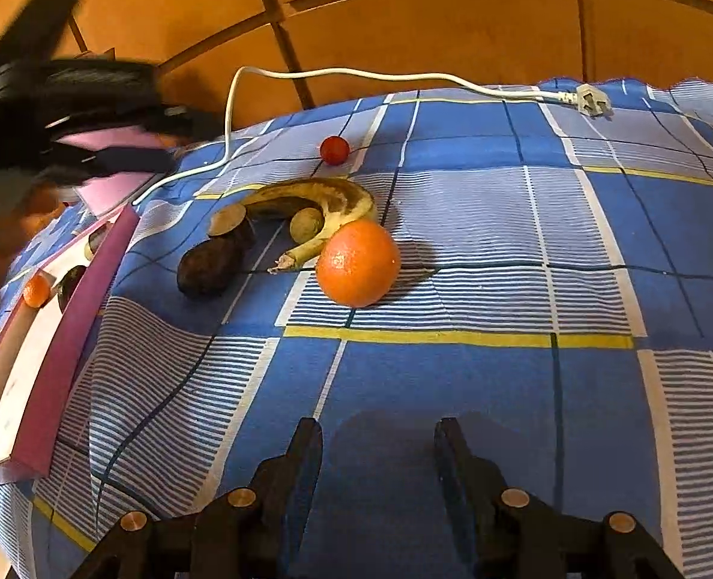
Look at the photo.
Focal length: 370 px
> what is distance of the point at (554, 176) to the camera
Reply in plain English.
Roughly 22.0 cm.
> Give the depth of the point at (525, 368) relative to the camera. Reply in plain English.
It's about 13.2 cm away.
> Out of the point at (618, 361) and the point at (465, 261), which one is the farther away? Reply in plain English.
That would be the point at (465, 261).
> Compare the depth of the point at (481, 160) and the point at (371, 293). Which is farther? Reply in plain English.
The point at (481, 160), by depth.
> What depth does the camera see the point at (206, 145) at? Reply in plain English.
About 47.6 cm.
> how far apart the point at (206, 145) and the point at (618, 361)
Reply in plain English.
About 53.6 cm, straight-line.
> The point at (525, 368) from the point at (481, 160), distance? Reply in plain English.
Close to 17.9 cm.
